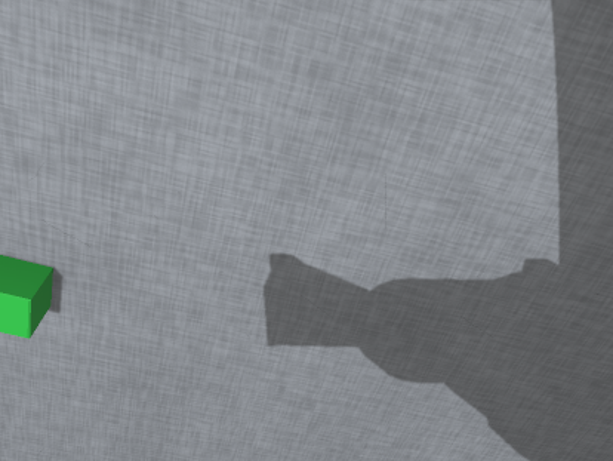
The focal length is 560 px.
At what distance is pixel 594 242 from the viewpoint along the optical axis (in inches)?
8.40

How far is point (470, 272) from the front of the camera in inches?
8.81

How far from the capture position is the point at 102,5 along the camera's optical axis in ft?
0.57

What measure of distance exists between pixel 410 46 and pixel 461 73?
0.062ft

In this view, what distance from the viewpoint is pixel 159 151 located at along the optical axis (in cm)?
20.1

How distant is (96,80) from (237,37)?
5.0cm

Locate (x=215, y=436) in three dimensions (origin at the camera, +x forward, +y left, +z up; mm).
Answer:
(288, 46, -105)

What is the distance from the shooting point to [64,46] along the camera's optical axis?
0.596ft

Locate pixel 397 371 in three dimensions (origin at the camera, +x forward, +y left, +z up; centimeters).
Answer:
(25.7, -4.2, -6.5)

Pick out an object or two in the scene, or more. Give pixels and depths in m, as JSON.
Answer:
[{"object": "block", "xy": [12, 297], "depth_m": 0.213}]

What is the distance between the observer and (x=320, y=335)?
0.808ft

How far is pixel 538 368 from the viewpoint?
0.25 m

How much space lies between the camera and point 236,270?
22.8 cm
